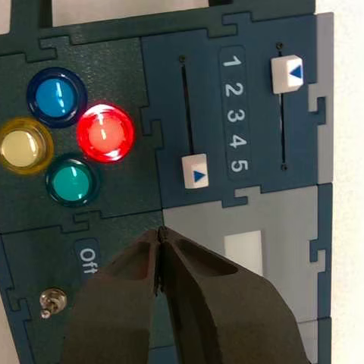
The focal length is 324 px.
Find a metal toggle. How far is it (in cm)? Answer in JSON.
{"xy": [52, 303], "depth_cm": 20.9}
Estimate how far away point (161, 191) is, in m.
0.198
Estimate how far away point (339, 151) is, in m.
0.291
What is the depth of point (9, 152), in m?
0.178
